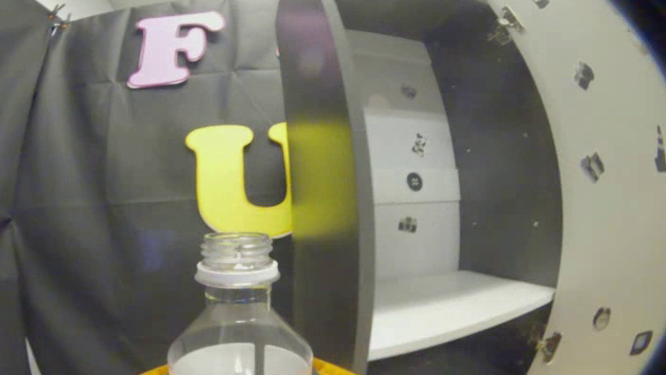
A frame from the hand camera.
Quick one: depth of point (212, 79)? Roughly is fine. The camera is 29 inches from point (212, 79).
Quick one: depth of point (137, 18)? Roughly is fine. The camera is 29 inches from point (137, 18).
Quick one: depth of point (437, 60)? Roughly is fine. The camera is 26 inches from point (437, 60).
